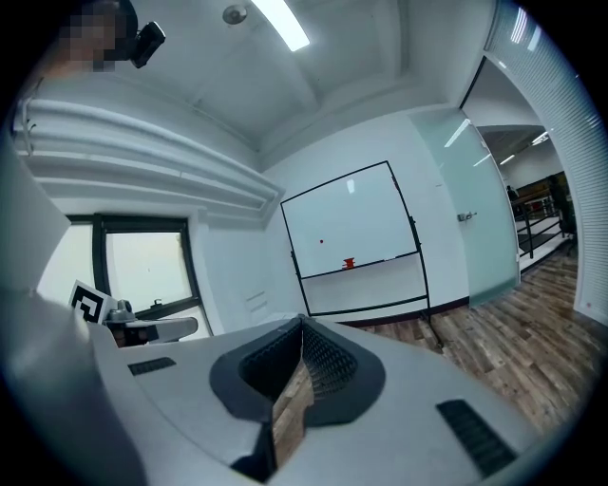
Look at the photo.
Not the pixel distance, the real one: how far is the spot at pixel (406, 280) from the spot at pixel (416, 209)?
0.80 metres.

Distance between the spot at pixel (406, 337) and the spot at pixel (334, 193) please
1.66 metres.

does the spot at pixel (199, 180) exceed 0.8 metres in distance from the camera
Yes.

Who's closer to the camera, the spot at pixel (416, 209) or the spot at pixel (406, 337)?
The spot at pixel (406, 337).

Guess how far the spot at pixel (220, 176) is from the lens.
1.24 metres.

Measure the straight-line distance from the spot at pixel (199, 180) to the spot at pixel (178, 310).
1.31 metres.

